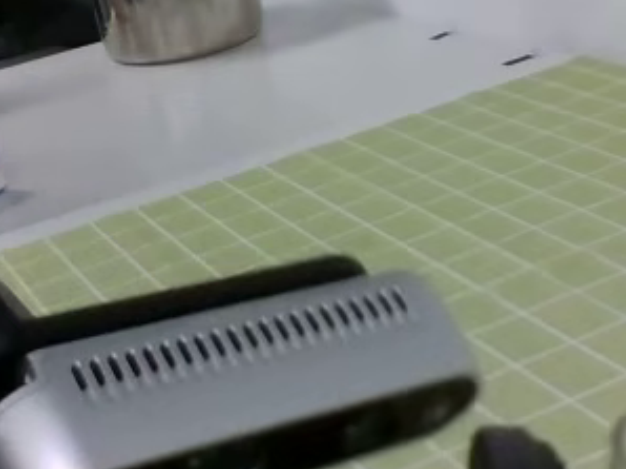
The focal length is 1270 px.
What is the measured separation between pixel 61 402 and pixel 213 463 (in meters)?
0.031

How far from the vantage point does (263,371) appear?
252mm

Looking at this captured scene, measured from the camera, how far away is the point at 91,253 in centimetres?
93.9

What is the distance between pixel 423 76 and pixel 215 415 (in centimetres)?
104.1

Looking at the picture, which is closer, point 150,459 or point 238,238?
point 150,459

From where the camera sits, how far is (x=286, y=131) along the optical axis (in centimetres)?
116.9

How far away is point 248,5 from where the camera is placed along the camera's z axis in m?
1.499

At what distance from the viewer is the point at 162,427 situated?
23.8 cm

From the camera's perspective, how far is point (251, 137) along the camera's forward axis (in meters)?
1.164

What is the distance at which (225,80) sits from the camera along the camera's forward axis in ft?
4.418

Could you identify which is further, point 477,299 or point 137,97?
point 137,97

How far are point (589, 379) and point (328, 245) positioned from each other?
25.6 cm

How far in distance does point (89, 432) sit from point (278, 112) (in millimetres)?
999

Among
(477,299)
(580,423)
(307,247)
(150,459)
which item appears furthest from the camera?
(307,247)

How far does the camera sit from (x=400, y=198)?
94.7 cm

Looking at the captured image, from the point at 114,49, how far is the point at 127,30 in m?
0.042

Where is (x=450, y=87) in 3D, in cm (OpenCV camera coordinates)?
(13.0, -13.9, 121.6)

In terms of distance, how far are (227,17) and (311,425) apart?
49.44 inches

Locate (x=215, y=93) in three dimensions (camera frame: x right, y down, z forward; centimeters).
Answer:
(-10.1, -14.5, 131.1)

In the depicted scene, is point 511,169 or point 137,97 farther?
point 137,97

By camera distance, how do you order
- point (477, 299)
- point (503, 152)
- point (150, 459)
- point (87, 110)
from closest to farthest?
point (150, 459), point (477, 299), point (503, 152), point (87, 110)

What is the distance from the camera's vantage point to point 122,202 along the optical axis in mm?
1030

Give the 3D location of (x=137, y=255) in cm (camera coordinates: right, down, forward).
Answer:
(-12.7, 1.5, 92.2)
